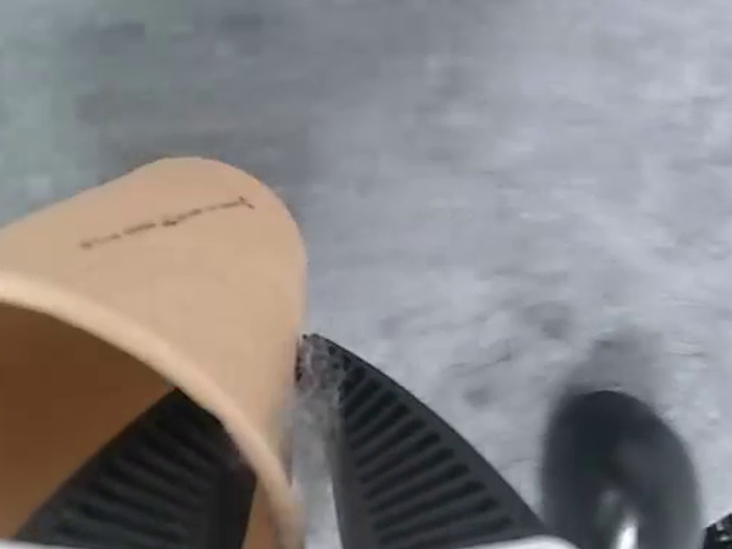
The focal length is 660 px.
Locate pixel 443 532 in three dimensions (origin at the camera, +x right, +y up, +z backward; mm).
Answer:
(10, -33, -87)

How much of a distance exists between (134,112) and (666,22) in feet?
0.58

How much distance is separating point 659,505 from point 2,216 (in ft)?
0.71

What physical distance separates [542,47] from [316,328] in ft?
0.38

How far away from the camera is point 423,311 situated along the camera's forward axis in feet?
0.71

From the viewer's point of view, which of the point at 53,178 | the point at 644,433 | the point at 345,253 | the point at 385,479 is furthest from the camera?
the point at 644,433

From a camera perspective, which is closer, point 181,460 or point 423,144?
point 181,460

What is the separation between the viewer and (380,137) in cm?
19.7

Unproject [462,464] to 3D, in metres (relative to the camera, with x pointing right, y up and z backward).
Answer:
(0.014, -0.027, -0.097)

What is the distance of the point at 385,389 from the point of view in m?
0.11

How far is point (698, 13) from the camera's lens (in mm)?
225

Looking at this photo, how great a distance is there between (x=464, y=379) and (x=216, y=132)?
11.6cm

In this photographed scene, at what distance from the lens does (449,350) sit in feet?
0.73

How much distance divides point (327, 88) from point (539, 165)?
0.08 m

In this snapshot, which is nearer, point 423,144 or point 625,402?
point 423,144

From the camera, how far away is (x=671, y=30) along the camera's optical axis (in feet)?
0.74

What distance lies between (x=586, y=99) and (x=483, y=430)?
119 mm

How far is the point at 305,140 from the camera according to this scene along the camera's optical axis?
18.8cm

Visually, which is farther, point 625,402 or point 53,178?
point 625,402

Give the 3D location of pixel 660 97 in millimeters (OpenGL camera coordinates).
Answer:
(101, 61, -229)

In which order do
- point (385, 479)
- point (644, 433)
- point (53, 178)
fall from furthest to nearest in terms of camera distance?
point (644, 433) > point (53, 178) > point (385, 479)

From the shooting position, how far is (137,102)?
17.5cm

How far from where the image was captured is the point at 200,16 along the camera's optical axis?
6.87 inches
